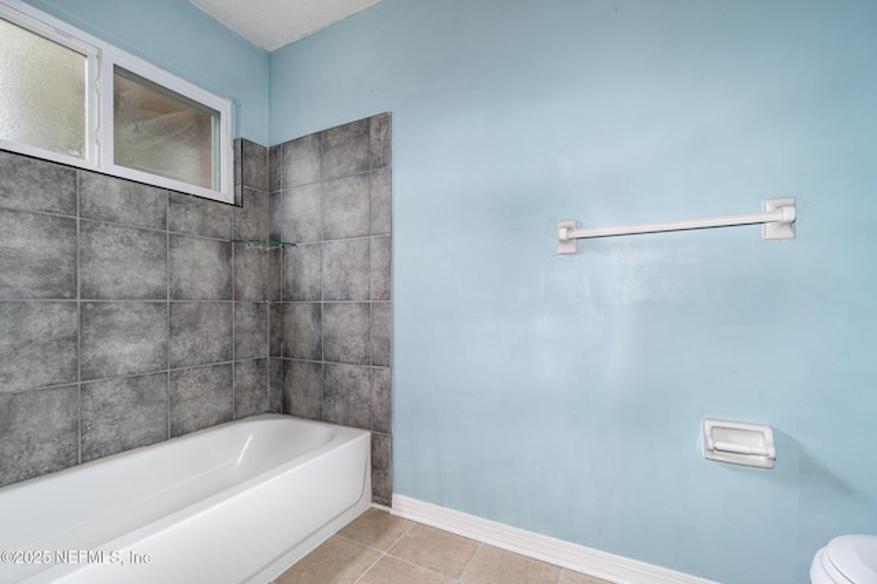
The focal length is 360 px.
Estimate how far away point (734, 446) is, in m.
1.08
